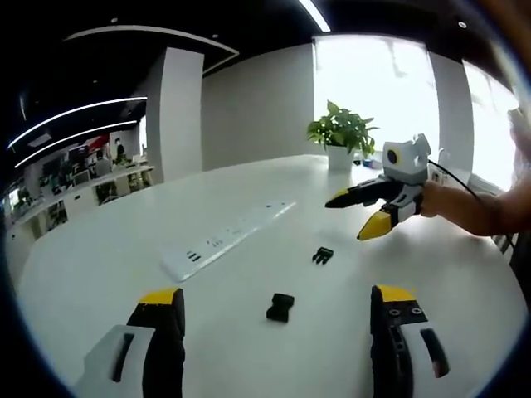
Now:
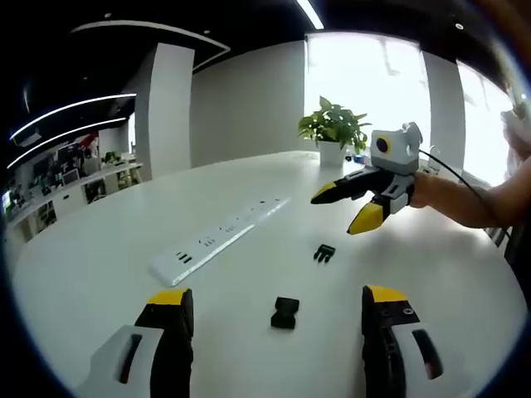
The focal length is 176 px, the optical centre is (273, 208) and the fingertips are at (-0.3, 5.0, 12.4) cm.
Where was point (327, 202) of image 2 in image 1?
[338, 207]
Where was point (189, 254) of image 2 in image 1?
[198, 254]
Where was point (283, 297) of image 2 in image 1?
[280, 294]
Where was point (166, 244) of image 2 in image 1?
[175, 244]
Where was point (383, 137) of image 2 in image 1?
[393, 148]
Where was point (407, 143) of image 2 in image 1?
[416, 154]
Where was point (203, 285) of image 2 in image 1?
[208, 283]
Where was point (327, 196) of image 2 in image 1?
[339, 202]
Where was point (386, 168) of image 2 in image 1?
[396, 178]
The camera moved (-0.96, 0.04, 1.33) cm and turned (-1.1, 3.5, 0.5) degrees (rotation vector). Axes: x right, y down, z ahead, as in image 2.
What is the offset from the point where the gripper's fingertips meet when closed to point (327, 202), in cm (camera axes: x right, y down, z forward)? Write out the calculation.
In image 1: (338, 207)
Lens distortion: too large to triangulate
Depth by eye ~ 25.6 cm
Right of the camera = (x - centre x) * depth / focal length = (327 - 273) * 25.6 / 176 = 7.9 cm
Down from the camera = (y - centre y) * depth / focal length = (202 - 208) * 25.6 / 176 = -0.9 cm
Offset = (right, down, depth) - fingertips = (7.9, -0.9, 25.6) - (-0.3, 5.0, 12.4) = (8.2, -5.9, 13.2) cm
Between the fingers? no
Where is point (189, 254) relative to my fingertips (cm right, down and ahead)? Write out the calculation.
In image 1: (198, 254)
Lens distortion: too large to triangulate
Depth by eye ~ 19.7 cm
Right of the camera ~ -10.5 cm
Down from the camera ~ 5.8 cm
Offset = (right, down, depth) - fingertips = (-10.5, 5.8, 19.7) - (-0.3, 5.0, 12.4) = (-10.2, 0.8, 7.3) cm
Between the fingers? no
